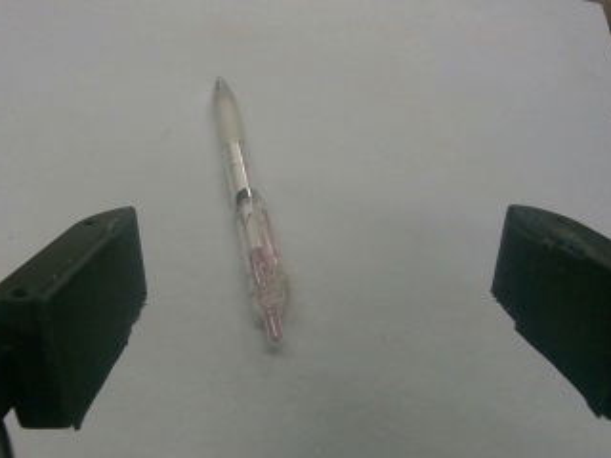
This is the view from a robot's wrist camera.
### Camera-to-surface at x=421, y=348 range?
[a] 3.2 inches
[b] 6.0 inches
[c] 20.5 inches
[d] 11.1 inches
b

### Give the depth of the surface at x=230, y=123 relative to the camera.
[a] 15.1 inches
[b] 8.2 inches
b

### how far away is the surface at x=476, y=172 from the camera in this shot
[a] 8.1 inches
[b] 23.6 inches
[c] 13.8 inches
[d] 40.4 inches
a

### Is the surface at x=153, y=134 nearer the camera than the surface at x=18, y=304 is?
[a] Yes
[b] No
b

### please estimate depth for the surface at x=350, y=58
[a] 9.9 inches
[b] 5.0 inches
a

